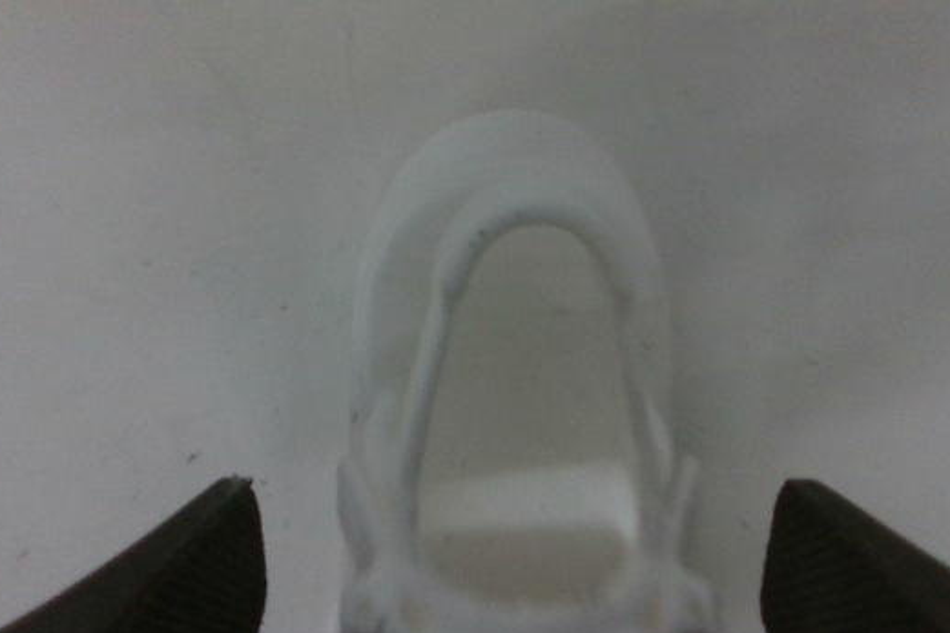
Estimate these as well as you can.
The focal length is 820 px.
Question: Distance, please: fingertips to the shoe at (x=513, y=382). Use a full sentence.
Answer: Right now, the shoe at (x=513, y=382) is 1.3 in from the gripper tips.

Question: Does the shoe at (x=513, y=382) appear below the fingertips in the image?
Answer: No.

